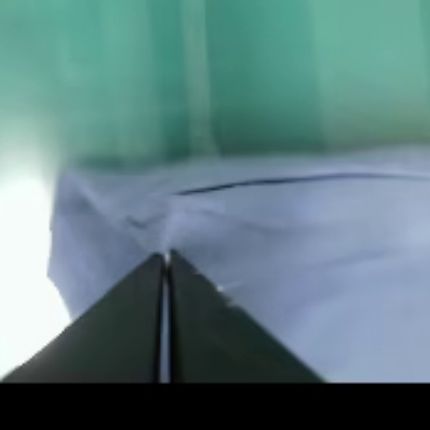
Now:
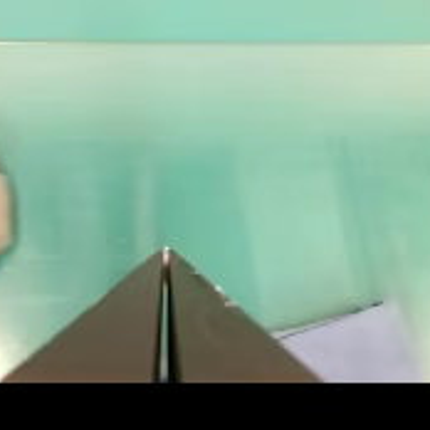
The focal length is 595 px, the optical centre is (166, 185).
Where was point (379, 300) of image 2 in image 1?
out of view
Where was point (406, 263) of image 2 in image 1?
out of view
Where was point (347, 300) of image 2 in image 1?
out of view
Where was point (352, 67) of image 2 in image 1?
out of view
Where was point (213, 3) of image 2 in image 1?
out of view
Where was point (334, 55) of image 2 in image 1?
out of view
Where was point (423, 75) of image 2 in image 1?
out of view
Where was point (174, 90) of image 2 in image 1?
out of view
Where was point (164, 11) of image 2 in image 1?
out of view
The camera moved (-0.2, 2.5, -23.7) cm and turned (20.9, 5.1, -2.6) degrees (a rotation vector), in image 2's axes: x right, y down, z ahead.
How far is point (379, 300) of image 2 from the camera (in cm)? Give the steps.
Match in image 1: out of view, so can't triangulate
Depth by eye: about 61.4 cm
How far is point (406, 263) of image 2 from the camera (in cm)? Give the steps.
Match in image 1: out of view, so can't triangulate
Depth by eye: about 63.9 cm
